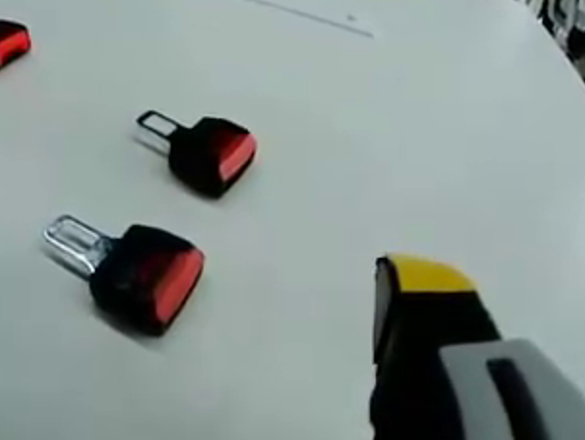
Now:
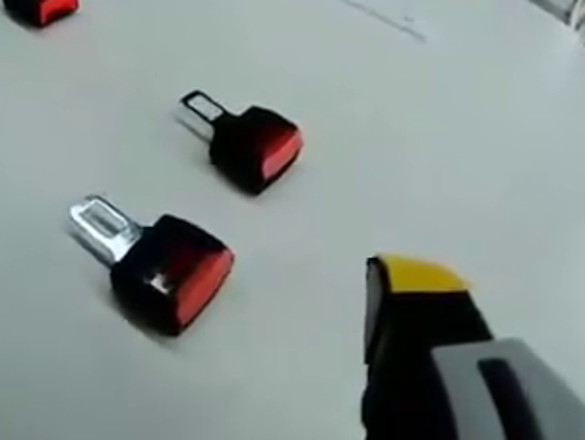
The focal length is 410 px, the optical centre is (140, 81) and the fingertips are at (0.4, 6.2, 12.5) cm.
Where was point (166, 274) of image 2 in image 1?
[141, 278]
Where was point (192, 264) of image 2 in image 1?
[165, 266]
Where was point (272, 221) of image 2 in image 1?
[235, 221]
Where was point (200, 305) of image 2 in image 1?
[177, 304]
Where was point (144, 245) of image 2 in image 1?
[116, 254]
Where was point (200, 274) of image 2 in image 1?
[173, 274]
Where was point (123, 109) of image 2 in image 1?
[81, 135]
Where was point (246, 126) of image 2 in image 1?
[200, 136]
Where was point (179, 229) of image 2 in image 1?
[148, 236]
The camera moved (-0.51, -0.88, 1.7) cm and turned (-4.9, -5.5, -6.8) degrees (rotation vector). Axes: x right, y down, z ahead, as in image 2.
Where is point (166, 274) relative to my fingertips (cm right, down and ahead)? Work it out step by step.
Match in image 1: (141, 278)
Lens distortion: significant, but it mostly cancels in the depth
Corrected for the turn = (141, 278) rotated by (4.9, 5.5, 6.8) degrees = (159, 238)
Shift in y = 238 - 274 = -36 px
Pixels from centre = 238 - 81 = 157 px
Depth = (focal length * move down - pixels from centre * move ahead) / shift = (410 * (-0.88) - 157 * 1.7) / (-36) = (-360.8 - 266.9) / (-36) = -627.7 / (-36) = 17.4 cm
Right of the camera ~ 1.2 cm
Down from the camera ~ 8.9 cm
From the fingertips = (right, down, depth) - fingertips = (1.2, 8.9, 17.4) - (0.4, 6.2, 12.5) = (0.8, 2.7, 4.9) cm
Is that point where the fingertips would close? no
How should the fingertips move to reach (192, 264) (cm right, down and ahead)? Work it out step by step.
Match in image 1: (165, 266)
Lens distortion: significant, but it mostly cancels in the depth
Corrected for the turn = (165, 266) rotated by (4.9, 5.5, 6.8) degrees = (184, 230)
Shift in y = 230 - 264 = -34 px
Pixels from centre = 230 - 81 = 149 px
Depth = (focal length * move down - pixels from centre * move ahead) / shift = (410 * (-0.88) - 149 * 1.7) / (-34) = (-360.8 - 253.3) / (-34) = -614.1 / (-34) = 18.1 cm
Right of the camera ~ 2.5 cm
Down from the camera ~ 8.8 cm
From the fingertips = (right, down, depth) - fingertips = (2.5, 8.8, 18.1) - (0.4, 6.2, 12.5) = (2.1, 2.6, 5.6) cm
Is that point where the fingertips would close? no
